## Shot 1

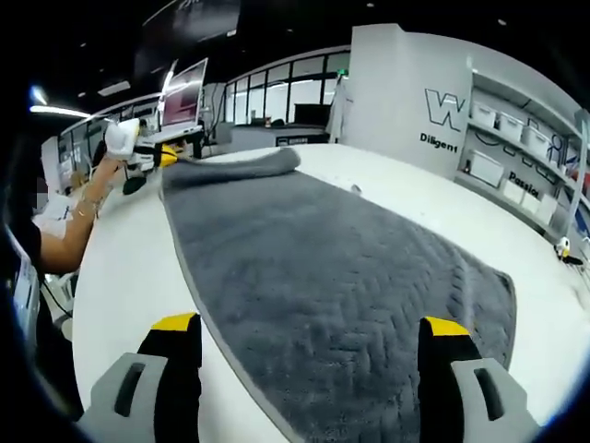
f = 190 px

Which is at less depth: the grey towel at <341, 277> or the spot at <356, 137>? The grey towel at <341, 277>.
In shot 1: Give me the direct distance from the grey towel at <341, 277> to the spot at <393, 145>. 2.642 meters.
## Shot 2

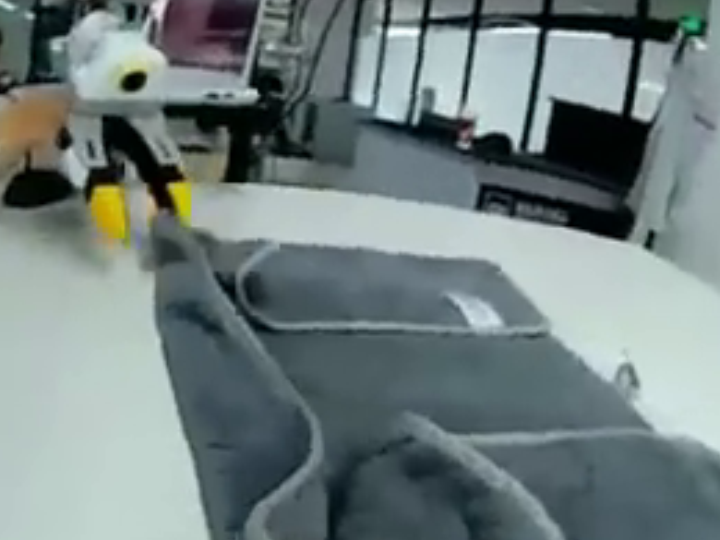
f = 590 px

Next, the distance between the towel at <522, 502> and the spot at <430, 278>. 0.293 meters.
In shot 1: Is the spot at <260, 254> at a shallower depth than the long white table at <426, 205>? Yes.
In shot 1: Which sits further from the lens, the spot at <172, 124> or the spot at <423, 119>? The spot at <423, 119>.
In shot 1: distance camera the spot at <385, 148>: 2.336 meters.
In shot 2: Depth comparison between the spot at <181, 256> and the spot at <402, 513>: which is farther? The spot at <181, 256>.
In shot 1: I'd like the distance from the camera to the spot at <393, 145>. 2.260 meters.
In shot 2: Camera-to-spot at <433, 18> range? 5.754 meters.
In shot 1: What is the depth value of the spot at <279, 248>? 0.224 meters.
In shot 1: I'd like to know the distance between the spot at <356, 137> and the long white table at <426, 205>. 2.501 meters.
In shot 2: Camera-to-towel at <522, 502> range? 0.219 meters.
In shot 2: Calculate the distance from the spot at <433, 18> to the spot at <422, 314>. 6.024 meters.
